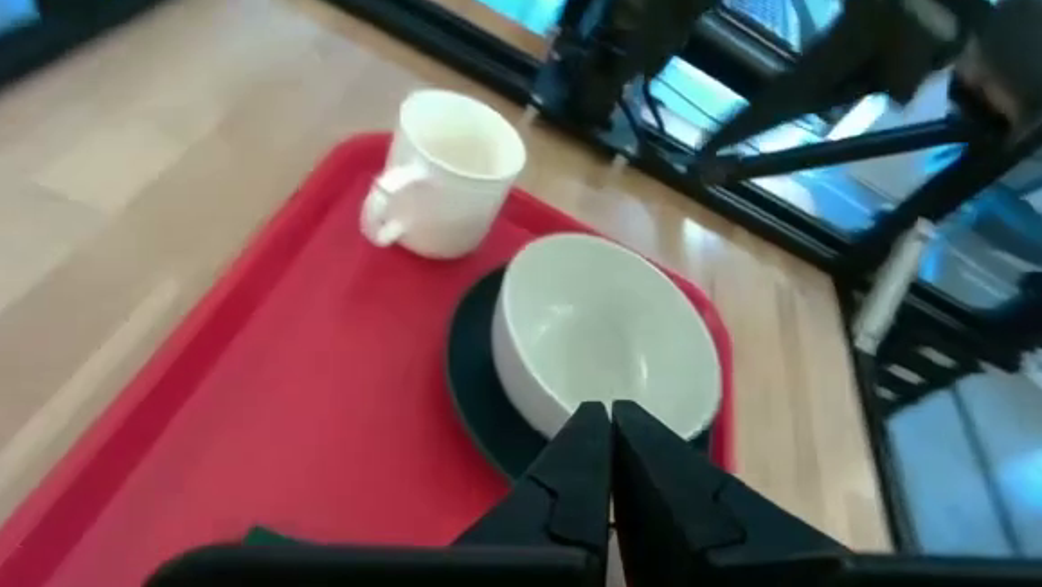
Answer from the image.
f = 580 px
Query: Width of the white mug greater than 4.8 centimeters? Answer in JSON.
Result: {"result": true}
Query: What length does the white mug have (cm)? No need to be exact. Answer in JSON.
Result: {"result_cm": 12}
